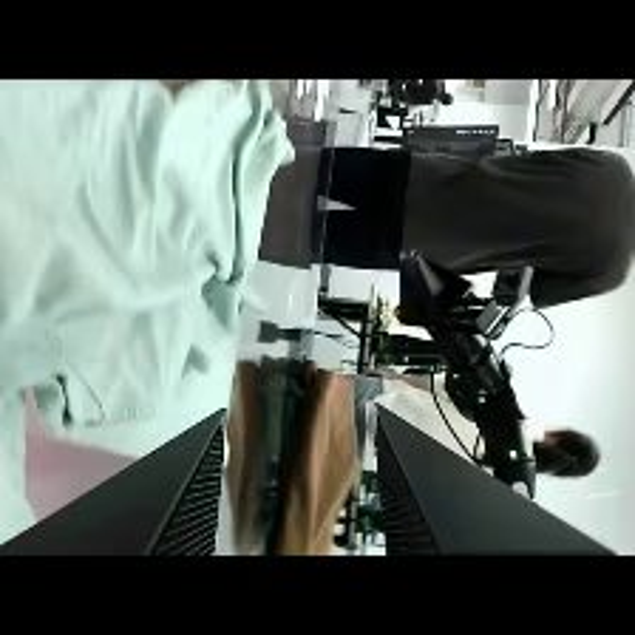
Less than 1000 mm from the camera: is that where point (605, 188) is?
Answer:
no
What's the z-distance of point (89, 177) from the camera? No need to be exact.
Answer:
Point (89, 177) sits 377 mm from the camera.
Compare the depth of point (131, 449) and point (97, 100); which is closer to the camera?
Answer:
Of the two, point (131, 449) and point (97, 100), the one nearest the camera is point (97, 100).
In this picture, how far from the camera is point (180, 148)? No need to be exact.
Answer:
The distance between the lens and point (180, 148) is 492 mm.
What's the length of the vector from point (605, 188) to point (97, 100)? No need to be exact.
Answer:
Between point (605, 188) and point (97, 100), the distance is 1860 mm.
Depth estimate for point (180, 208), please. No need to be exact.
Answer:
Point (180, 208) is at a depth of 506 mm.
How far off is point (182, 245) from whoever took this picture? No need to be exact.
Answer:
Relative to the camera, point (182, 245) sits at a depth of 520 mm.
